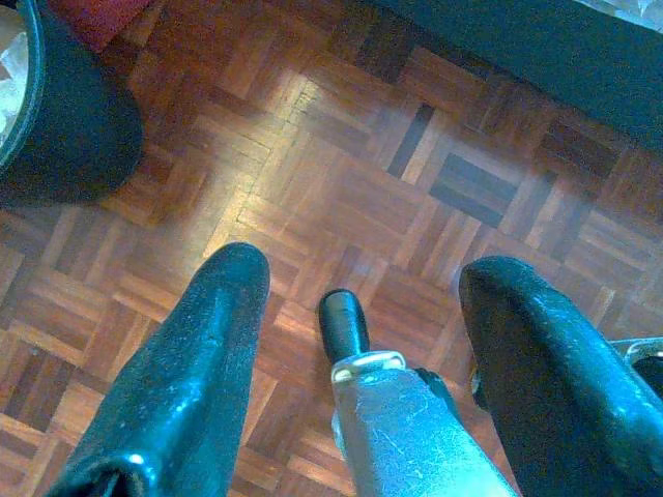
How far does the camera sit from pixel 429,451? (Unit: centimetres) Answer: 17 centimetres
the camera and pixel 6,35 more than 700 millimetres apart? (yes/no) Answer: No
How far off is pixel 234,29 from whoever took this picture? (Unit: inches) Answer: 25 inches
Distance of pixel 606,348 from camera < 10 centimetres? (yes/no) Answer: Yes
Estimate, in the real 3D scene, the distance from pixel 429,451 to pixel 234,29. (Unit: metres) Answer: 0.66 metres
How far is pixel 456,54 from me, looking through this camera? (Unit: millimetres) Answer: 648 millimetres
